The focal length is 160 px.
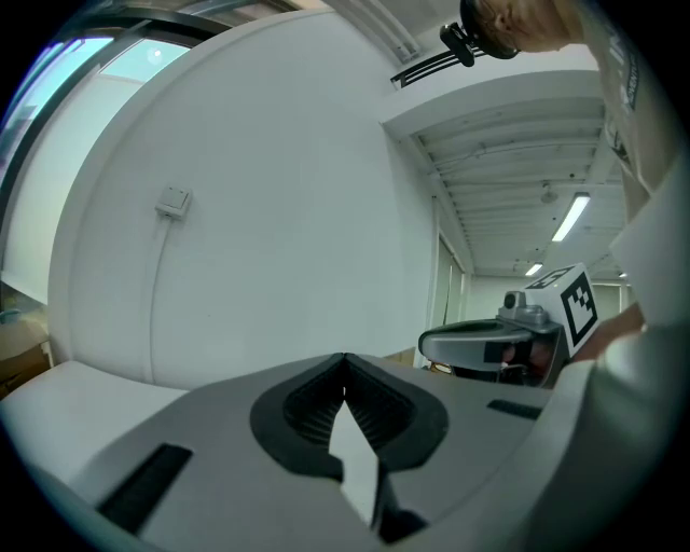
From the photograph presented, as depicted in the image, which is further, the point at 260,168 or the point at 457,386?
the point at 260,168

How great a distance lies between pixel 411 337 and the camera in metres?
1.245

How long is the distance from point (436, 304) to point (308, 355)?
222.8 centimetres

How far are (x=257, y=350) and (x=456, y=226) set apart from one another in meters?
2.772

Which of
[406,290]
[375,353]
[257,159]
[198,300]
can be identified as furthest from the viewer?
[406,290]

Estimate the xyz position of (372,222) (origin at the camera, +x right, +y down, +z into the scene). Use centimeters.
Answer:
(14.9, -28.9, 85.4)

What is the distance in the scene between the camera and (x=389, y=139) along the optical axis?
1004 mm

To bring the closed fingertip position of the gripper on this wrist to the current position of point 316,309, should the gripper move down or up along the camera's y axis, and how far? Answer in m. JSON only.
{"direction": "down", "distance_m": 0.083}

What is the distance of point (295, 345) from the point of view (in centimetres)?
56.7

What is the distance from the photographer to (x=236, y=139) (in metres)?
0.385

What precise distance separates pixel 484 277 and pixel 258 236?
5091mm

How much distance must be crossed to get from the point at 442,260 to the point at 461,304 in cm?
212.5

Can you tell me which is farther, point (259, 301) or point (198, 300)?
point (259, 301)

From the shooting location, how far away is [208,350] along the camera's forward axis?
14.62 inches

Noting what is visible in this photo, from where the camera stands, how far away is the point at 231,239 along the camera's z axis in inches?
16.54

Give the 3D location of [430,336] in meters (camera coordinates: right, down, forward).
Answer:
(0.085, 0.061, 0.146)

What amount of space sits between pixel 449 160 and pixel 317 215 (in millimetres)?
1647

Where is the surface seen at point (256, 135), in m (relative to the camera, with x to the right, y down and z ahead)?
(-0.315, -0.497, 0.426)

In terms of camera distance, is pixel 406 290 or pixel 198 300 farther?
pixel 406 290

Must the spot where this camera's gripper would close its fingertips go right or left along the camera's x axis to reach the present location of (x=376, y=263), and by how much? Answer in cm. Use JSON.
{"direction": "right", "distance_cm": 16.7}

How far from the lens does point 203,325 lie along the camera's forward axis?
1.204 ft

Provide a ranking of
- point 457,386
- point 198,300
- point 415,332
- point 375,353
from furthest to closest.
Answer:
1. point 415,332
2. point 375,353
3. point 198,300
4. point 457,386

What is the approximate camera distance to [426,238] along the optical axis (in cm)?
142.9

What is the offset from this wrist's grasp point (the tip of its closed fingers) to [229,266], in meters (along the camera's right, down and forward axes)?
(-0.349, -0.079, 0.310)

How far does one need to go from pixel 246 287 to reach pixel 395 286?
2.792 feet

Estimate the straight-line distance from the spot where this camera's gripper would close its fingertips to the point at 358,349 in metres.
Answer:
0.773

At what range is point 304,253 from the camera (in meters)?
0.590
